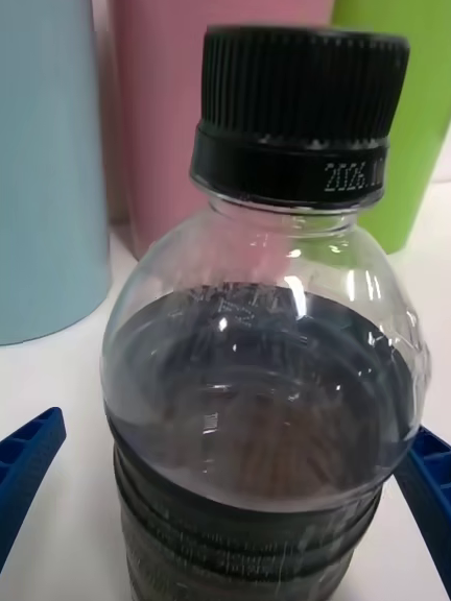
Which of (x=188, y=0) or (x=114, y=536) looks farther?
(x=188, y=0)

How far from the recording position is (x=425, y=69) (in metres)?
0.311

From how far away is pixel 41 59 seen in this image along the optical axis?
202 mm

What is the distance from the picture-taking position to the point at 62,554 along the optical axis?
16.8 centimetres

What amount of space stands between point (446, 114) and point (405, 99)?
0.048 metres

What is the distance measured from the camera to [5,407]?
230 mm

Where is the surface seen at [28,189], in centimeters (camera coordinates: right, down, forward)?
(-11.0, -6.2, 22.8)

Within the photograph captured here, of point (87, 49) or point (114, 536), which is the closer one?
point (114, 536)

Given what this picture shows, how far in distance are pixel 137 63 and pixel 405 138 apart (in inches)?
8.74

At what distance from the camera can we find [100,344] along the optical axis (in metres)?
0.278

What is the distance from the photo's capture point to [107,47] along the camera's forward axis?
32.4cm

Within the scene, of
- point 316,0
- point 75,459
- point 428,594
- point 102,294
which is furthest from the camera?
point 102,294

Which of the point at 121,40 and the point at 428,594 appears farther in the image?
the point at 121,40

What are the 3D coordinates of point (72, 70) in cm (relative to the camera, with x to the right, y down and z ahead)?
(-8.3, -12.5, 22.0)

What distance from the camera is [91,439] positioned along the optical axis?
0.706 ft

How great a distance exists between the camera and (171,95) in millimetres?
263

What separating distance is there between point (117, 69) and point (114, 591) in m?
0.305

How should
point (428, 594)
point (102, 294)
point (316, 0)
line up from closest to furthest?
point (428, 594), point (316, 0), point (102, 294)

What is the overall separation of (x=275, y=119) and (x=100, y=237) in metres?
0.236

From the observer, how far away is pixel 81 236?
270 mm

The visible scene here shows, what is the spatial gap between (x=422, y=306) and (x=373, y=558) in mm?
222

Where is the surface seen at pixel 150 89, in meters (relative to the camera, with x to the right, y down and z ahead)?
(-0.049, -0.139, 0.267)

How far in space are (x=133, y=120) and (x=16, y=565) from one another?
269 millimetres
